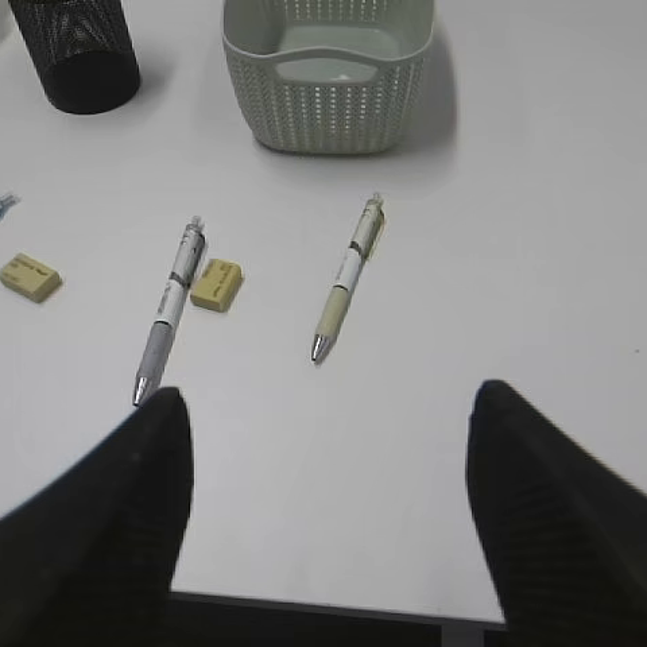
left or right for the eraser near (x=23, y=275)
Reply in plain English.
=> Compared with the jaws, the eraser near (x=23, y=275) is off to the left.
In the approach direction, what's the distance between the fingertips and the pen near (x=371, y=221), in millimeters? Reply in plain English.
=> Along the tool axis, the pen near (x=371, y=221) sits beyond the tool tip by 329 mm.
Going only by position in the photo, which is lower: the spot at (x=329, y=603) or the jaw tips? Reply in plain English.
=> In the photo, the spot at (x=329, y=603) appears lower than the jaw tips.
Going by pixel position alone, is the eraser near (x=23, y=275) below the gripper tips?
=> No.
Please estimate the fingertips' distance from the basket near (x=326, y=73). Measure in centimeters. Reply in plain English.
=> The distance separating the basket near (x=326, y=73) from the fingertips is 39.0 cm.
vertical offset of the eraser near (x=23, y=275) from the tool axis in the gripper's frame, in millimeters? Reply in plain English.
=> The gripper's vertical error to the eraser near (x=23, y=275), expressed in its own frame, is 86 mm down.
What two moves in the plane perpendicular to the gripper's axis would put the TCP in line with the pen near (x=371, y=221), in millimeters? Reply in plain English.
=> Aligning the claw with the pen near (x=371, y=221) in gripper coordinates takes 32 mm to the right and 65 mm down.
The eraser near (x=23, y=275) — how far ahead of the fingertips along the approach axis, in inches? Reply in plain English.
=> Only counting the approach direction, the eraser near (x=23, y=275) is forward of the fingertip plane by 11.4 in.
